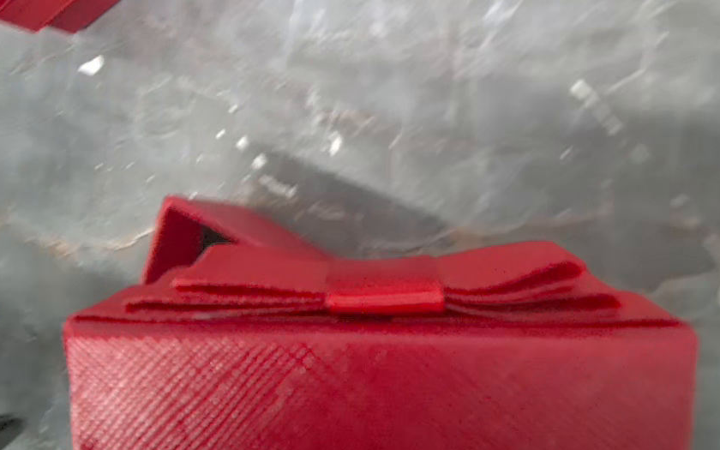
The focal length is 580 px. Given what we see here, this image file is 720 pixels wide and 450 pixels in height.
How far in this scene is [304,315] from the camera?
7.8cm

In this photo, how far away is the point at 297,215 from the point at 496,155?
6.2cm

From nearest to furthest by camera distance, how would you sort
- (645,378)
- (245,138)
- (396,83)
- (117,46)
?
(645,378) → (396,83) → (245,138) → (117,46)

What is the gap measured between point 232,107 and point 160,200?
0.042 m

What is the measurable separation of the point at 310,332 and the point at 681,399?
47mm

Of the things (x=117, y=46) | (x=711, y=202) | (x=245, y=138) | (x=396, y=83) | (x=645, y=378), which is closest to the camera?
(x=645, y=378)

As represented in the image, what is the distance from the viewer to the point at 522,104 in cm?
14.2

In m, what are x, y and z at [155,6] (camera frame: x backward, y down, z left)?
(-0.205, -0.073, 0.072)

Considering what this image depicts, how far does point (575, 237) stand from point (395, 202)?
1.90 inches

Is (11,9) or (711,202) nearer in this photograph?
(711,202)

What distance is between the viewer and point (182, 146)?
0.197 metres

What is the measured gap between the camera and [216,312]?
0.262 feet

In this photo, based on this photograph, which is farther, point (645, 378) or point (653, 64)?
point (653, 64)

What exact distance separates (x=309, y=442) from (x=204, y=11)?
15.8cm

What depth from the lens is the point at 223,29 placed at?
18.9 centimetres

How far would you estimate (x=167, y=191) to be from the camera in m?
0.200

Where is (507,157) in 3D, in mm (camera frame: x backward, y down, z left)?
(-143, -16, -37)

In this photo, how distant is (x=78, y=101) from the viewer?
0.223 metres

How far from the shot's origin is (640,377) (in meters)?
0.071

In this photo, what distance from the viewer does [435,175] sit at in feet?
0.500

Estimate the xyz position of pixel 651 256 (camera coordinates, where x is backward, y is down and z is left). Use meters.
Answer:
(-0.127, 0.006, -0.066)

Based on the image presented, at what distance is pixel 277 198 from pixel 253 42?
48 millimetres

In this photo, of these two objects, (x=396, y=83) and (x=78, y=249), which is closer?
(x=396, y=83)
